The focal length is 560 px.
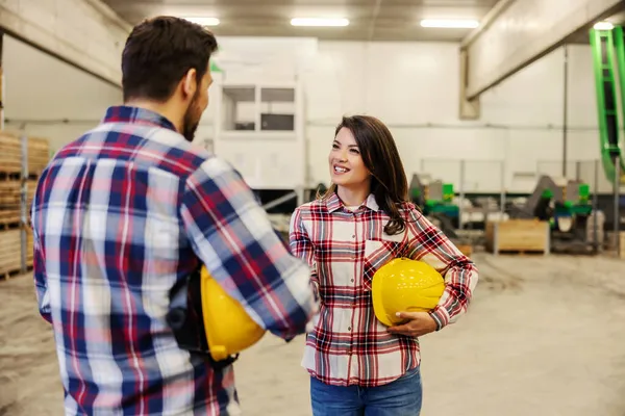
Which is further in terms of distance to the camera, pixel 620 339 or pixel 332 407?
pixel 620 339

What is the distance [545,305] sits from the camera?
6.61 metres

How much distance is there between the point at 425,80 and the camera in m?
15.4

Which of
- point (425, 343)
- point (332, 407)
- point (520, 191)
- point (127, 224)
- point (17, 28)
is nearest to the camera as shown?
point (127, 224)

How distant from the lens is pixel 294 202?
41.5ft

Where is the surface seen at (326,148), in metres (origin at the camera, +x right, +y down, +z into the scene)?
(0.39, -1.65, 15.46)

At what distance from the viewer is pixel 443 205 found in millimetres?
11609

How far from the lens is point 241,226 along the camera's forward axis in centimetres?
97

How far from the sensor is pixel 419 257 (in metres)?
1.78

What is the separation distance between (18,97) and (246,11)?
716 cm

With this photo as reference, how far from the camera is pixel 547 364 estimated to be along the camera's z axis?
4.41m

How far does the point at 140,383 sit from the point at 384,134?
42.7 inches

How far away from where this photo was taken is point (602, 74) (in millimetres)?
12016

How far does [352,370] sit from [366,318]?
15 centimetres

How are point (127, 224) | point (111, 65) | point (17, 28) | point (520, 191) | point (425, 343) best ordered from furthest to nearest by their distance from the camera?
1. point (520, 191)
2. point (111, 65)
3. point (17, 28)
4. point (425, 343)
5. point (127, 224)

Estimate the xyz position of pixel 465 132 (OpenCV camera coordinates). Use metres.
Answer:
(4.17, -2.06, 15.37)

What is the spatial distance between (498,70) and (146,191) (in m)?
12.3

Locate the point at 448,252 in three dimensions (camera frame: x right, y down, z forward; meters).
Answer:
(0.42, 0.14, 1.75)

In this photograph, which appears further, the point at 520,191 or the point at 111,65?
the point at 520,191

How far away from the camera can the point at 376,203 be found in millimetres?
1753

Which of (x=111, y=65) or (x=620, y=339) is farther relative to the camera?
(x=111, y=65)

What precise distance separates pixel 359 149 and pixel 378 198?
16 cm

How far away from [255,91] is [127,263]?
444 inches
